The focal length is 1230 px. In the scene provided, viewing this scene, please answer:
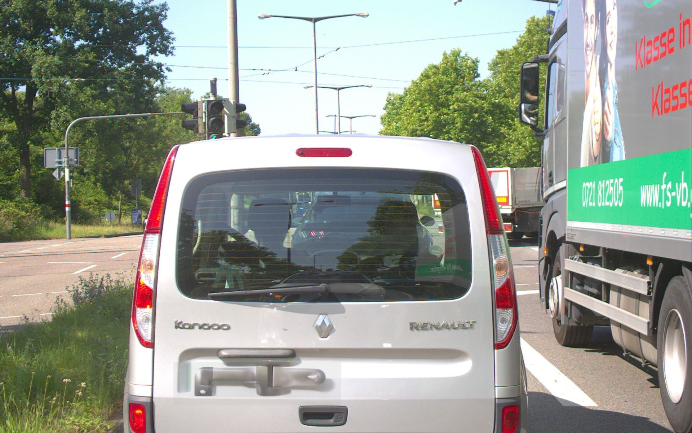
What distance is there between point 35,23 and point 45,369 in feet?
207

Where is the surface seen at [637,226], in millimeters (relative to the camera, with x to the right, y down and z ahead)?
(2115, 102, 8906)

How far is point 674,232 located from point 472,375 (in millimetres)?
3273

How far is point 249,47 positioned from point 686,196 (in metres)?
16.7

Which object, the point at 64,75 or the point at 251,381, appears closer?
the point at 251,381

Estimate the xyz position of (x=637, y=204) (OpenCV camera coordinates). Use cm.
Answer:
(214, -6, 899)

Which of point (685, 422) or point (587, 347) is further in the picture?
point (587, 347)

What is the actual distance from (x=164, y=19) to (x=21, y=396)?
69658 mm

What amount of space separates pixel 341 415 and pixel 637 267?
6.32 meters

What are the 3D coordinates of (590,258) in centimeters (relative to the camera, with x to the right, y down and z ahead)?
(237, 45, 1185)

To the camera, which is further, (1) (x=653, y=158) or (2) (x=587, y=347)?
(2) (x=587, y=347)

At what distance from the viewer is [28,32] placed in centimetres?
7294

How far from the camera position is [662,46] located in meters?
8.18

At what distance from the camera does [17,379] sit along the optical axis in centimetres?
737

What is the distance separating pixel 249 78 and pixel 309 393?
19.1 meters

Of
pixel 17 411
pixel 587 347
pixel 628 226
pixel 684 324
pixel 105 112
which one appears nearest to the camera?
pixel 17 411

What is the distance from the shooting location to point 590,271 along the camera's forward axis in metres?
11.1

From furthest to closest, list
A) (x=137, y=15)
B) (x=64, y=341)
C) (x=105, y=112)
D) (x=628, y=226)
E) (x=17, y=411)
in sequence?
(x=137, y=15), (x=105, y=112), (x=64, y=341), (x=628, y=226), (x=17, y=411)

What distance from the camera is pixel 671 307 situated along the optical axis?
8155 mm

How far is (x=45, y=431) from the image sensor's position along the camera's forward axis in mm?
6369

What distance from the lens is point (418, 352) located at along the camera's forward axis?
16.4 feet

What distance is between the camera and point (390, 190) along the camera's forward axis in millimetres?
5053

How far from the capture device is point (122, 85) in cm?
7276
